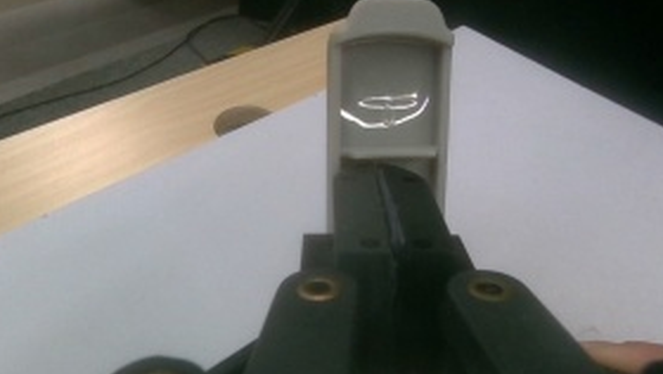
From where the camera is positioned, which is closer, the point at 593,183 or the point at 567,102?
the point at 593,183

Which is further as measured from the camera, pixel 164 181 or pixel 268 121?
pixel 268 121

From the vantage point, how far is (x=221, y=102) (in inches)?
15.63

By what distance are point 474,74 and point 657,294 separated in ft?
0.720

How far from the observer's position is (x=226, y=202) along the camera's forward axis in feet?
0.980

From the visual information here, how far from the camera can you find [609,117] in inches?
16.02

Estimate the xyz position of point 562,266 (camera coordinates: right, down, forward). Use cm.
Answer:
(13.1, 4.5, 29.4)

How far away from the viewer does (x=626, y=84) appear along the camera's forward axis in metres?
0.801

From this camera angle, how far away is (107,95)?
139.0 cm

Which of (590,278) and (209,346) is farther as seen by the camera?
(590,278)

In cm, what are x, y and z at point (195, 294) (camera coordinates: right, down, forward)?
(-6.7, 5.3, 25.3)

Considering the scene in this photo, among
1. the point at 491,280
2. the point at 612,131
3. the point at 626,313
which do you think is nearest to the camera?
the point at 491,280

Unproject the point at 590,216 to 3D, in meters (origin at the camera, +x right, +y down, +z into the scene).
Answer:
(0.163, 0.019, 0.325)

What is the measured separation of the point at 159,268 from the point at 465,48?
1.085 ft

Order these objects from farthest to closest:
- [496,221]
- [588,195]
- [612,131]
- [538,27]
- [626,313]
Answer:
[538,27]
[612,131]
[588,195]
[496,221]
[626,313]

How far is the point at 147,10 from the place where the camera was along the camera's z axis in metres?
1.732

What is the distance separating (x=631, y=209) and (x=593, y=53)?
1.927ft

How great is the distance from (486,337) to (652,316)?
26.6 cm

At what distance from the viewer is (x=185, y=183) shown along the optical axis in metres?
0.304

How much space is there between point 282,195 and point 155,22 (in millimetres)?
1581

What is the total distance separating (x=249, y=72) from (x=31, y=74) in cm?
126.9

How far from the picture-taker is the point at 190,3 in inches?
70.58

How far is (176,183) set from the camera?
30.4 cm
